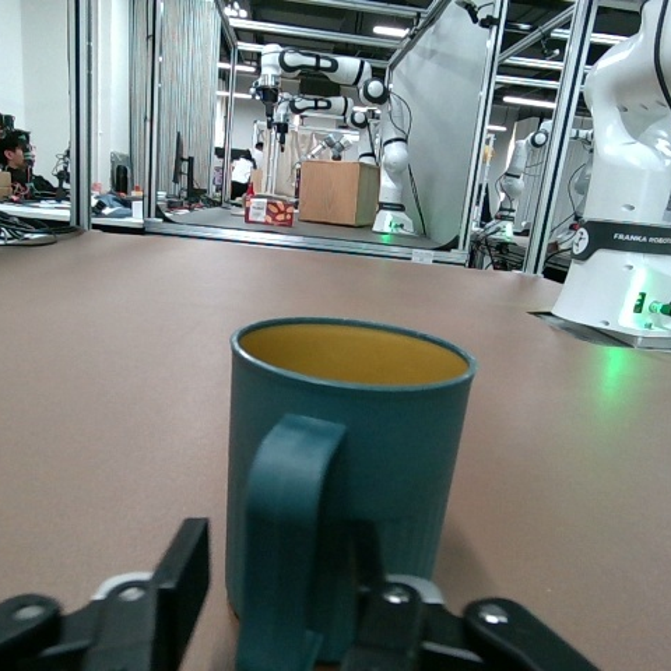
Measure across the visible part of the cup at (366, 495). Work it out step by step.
Physical size ≈ 7.1 cm
Endpoints: (229, 492), (447, 498)
Size in pixels = √((447 - 229)² + (498 - 492)²) = 218 px
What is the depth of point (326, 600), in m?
0.156
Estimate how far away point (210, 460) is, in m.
0.288
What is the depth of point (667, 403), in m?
0.460
